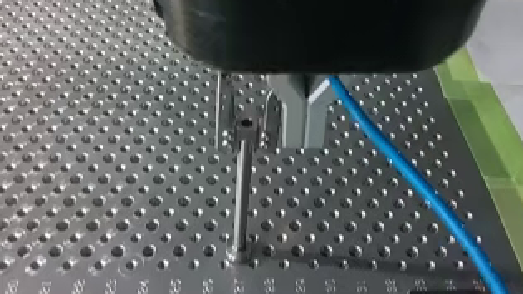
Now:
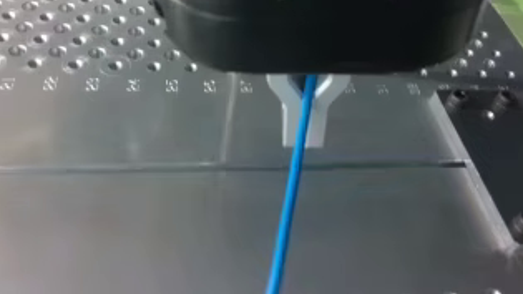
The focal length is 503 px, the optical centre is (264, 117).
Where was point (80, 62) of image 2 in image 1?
[103, 262]
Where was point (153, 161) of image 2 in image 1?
out of view
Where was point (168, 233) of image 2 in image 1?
out of view
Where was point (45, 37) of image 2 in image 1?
[78, 235]
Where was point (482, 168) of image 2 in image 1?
out of view
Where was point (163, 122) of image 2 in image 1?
out of view
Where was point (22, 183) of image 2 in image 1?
out of view
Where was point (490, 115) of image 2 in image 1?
out of view
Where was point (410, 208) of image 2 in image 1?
out of view
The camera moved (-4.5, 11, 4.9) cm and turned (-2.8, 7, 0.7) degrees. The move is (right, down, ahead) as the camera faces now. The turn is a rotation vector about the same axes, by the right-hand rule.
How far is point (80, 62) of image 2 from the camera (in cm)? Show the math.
Match in image 1: (103, 262)
Lens distortion: small
With the camera's turn undone = (103, 262) rotated by (2.8, -7, -0.7) degrees = (37, 244)
Shift in y = 244 - 62 = 182 px
Pixels from centre = 244 - 117 = 127 px
Depth = (focal length * move down - pixels from centre * move ahead) / shift = (503 * 11 - 127 * 4.9) / 182 = (5533 - 622.3) / 182 = 4910.7 / 182 = 27.0 cm
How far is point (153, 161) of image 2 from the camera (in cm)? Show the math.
Match in image 1: out of view, so can't triangulate
Estimated depth ~ 23.2 cm
